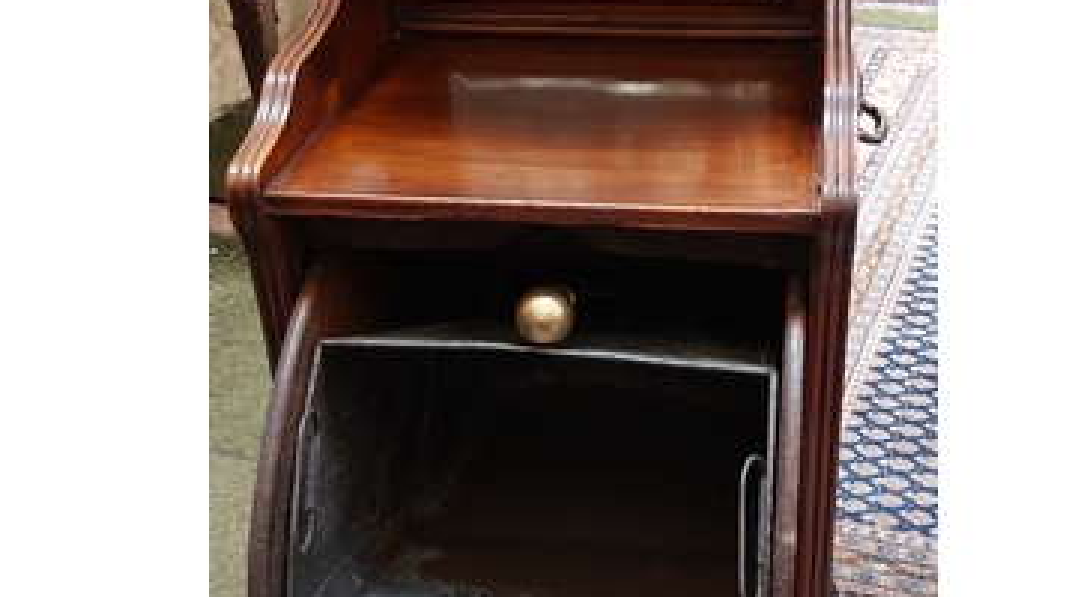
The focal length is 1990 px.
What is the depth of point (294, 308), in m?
1.206
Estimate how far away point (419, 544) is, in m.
1.296
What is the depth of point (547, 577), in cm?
127.2
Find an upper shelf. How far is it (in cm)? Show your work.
Position in the image: (571, 138)
Endpoints: (279, 174), (816, 126)
Span in pixels = sqrt((816 - 279)^2 + (174 - 126)^2) = 539 px
Physical span ≈ 33.6 cm
Depth = focal length * physical span / span in pixels = 1990 * 33.6 / 539 = 124.1 cm
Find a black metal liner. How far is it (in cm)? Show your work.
Position in the image: (535, 523)
Endpoints: (297, 505), (768, 535)
Span in pixels = sqrt((768 - 297)^2 + (535 - 505)^2) = 472 px
Physical span ≈ 30.3 cm
Depth = focal length * physical span / span in pixels = 1990 * 30.3 / 472 = 127.7 cm
